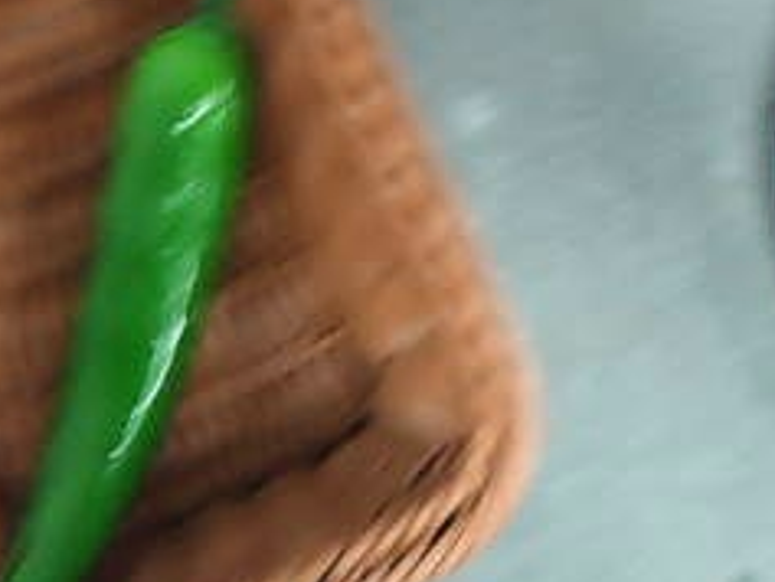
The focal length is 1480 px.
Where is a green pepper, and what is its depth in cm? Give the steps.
Location: (181, 138)
Opposite edges: (73, 339), (185, 374)
Apparent size = sqrt((185 - 73)^2 + (374 - 339)^2) = 117 px
Real size ≈ 2.7 cm
Depth = focal length * real size / apparent size = 1480 * 2.7 / 117 = 34.2 cm
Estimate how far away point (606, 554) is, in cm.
37.0
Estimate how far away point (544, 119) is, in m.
0.397
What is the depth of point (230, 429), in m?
0.366
